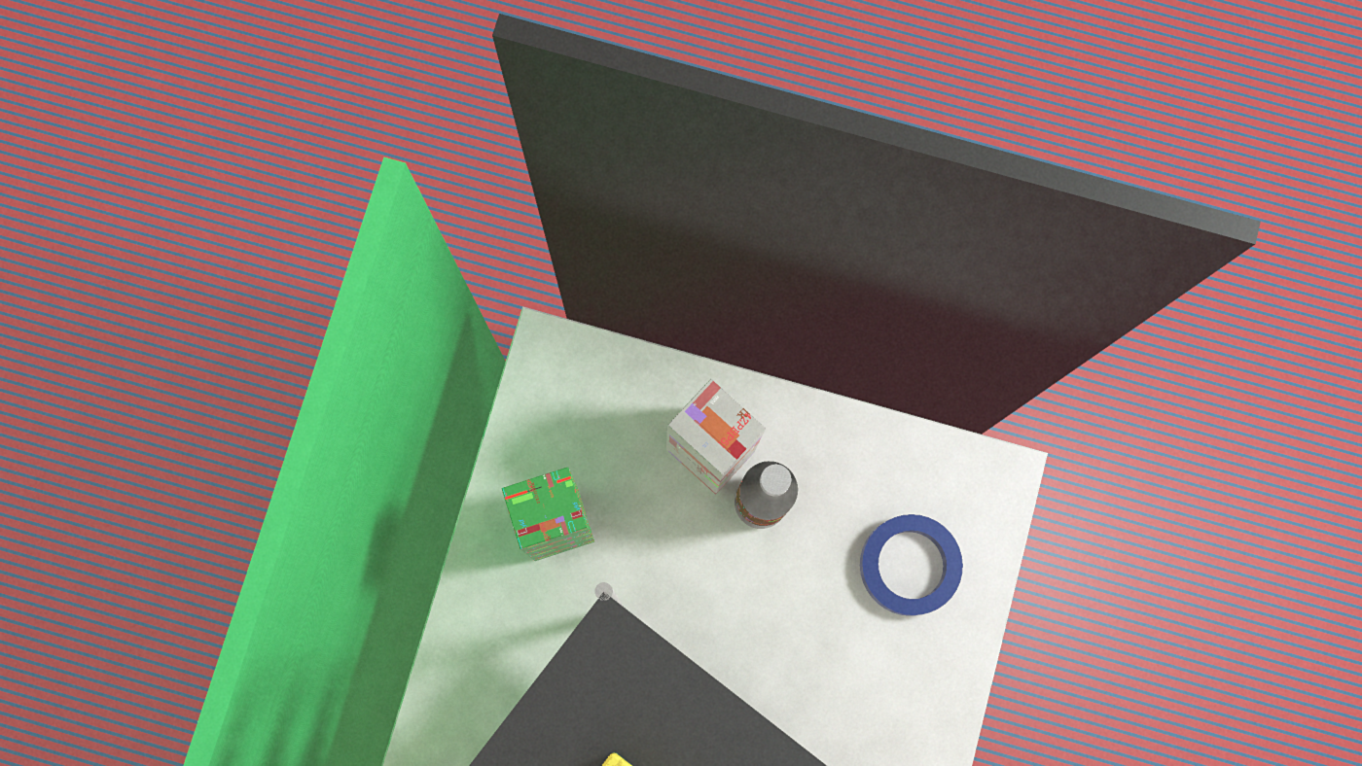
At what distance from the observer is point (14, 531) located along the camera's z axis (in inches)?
102.54

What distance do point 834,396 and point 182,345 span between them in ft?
4.38

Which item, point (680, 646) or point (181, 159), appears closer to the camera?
point (680, 646)

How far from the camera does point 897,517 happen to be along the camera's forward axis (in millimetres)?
1756

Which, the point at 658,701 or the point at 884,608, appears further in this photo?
the point at 884,608

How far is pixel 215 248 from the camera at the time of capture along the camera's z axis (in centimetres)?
269.3

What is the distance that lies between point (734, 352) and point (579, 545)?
0.59 metres

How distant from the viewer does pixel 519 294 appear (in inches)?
105.80

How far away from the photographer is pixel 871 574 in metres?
1.75

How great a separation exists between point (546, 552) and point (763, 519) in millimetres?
240

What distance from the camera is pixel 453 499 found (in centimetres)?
218.4

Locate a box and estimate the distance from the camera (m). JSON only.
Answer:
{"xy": [713, 435], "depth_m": 1.601}

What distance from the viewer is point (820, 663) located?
1751 mm

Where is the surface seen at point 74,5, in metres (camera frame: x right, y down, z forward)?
(-1.067, -0.665, 2.765)

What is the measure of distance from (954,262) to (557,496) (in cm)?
45.8

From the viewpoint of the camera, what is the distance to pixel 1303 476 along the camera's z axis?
104.46 inches

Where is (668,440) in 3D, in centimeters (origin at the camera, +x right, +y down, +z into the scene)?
(-1.3, 6.3, 170.3)

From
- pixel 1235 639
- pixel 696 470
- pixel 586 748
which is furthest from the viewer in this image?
pixel 1235 639
